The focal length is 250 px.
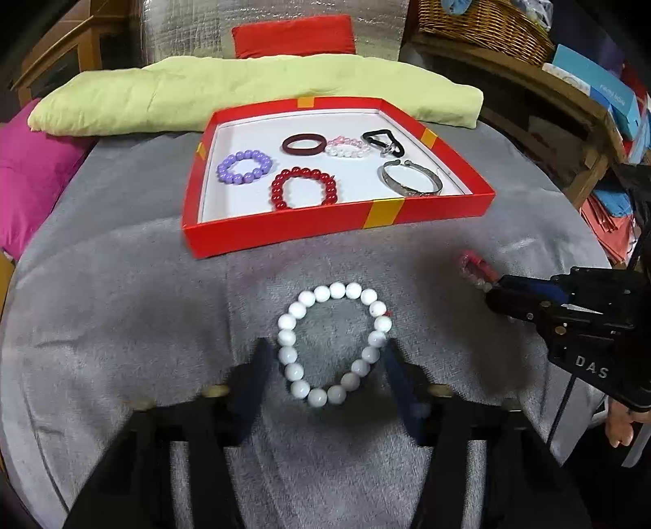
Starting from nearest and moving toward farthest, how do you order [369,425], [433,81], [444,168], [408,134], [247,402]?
1. [247,402]
2. [369,425]
3. [444,168]
4. [408,134]
5. [433,81]

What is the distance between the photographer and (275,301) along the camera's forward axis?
143 mm

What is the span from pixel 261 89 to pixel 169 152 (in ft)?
0.532

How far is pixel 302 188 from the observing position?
20.1cm

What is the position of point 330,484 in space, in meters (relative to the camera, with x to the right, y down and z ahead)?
(0.003, 0.099, 0.090)

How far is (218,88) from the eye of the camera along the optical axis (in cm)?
25.6

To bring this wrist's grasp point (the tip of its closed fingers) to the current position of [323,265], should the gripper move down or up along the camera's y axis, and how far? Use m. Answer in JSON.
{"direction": "up", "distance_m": 0.043}

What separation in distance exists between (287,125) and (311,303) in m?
0.266

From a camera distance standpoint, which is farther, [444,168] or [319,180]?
[444,168]

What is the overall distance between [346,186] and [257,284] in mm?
119

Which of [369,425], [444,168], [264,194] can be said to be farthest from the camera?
[444,168]

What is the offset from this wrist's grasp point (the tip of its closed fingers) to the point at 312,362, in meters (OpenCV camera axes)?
(-0.006, 0.008, -0.006)

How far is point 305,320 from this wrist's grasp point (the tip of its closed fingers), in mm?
17

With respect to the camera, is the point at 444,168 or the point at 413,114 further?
the point at 413,114

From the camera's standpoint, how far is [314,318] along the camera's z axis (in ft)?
0.454

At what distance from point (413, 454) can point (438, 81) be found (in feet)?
1.926

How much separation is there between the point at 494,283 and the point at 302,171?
183mm

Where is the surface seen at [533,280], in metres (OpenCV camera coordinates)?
(0.146, 0.001, 0.130)

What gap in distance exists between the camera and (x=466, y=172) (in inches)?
8.53

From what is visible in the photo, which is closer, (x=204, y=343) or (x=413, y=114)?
(x=204, y=343)

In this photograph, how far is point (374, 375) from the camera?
0.122 m

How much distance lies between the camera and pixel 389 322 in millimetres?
135

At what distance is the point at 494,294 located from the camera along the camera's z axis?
14.4 centimetres

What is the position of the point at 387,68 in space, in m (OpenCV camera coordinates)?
(0.122, -0.415, 0.349)

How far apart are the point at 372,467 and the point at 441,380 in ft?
0.197

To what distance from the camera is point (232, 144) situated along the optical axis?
0.256 metres

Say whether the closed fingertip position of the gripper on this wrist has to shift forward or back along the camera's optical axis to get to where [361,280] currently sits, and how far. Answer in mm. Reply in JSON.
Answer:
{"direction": "forward", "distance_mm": 24}
